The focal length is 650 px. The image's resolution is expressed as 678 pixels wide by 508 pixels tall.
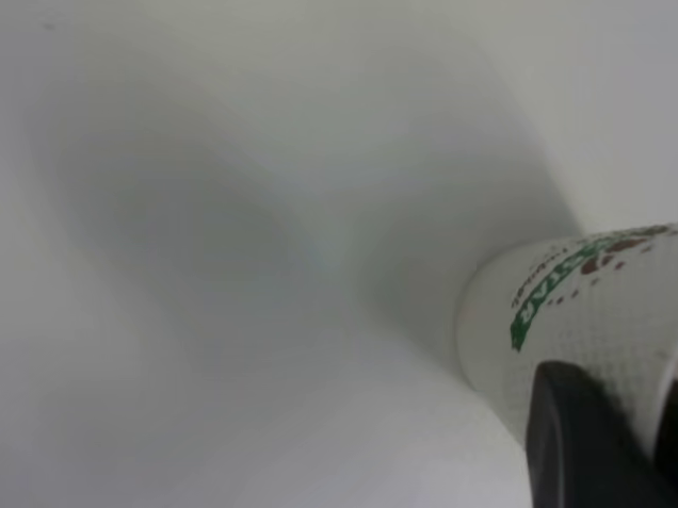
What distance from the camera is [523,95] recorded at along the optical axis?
8.90 inches

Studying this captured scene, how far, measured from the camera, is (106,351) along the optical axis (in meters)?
0.21

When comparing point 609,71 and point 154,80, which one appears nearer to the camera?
point 154,80

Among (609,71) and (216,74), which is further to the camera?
(609,71)

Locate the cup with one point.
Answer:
[580, 318]

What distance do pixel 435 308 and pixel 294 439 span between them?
2.55 inches

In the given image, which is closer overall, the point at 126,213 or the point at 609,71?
the point at 126,213

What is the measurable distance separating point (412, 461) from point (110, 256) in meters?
0.12

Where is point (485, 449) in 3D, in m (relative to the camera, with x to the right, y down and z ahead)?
(0.051, 0.069, 0.229)

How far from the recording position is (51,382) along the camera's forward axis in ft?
0.67

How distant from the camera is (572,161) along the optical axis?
230 millimetres

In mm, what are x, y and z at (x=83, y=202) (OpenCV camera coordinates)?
(-78, -16, 203)

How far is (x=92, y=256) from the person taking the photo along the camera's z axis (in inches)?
8.03

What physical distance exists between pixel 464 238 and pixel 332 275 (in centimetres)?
4.8

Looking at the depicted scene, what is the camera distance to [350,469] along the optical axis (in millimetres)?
221

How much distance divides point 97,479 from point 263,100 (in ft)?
0.43

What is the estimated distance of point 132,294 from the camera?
0.677 feet

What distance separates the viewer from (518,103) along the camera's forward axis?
0.23 metres
